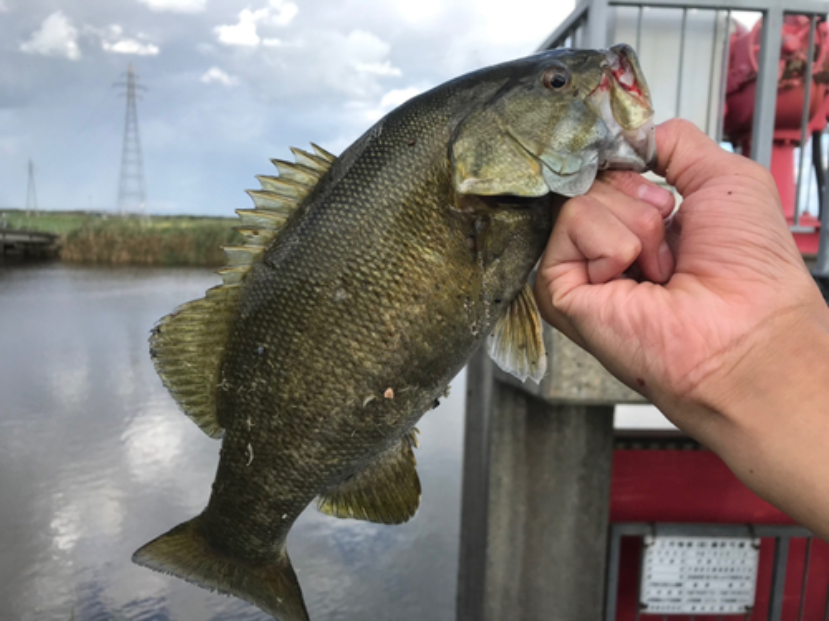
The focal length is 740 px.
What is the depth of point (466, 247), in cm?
117.9
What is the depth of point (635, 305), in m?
1.178
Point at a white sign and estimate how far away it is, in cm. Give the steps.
Location: (698, 575)
Edge pixels: (642, 578), (756, 570)
Span in the image = √((756 - 642)² + (578 - 570)²) = 114 px
True span ≈ 39.0 cm
Distance from the camera = focal length · true span / span in the image = 740 · 39.0 / 114 = 253.2 cm
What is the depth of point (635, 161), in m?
1.198
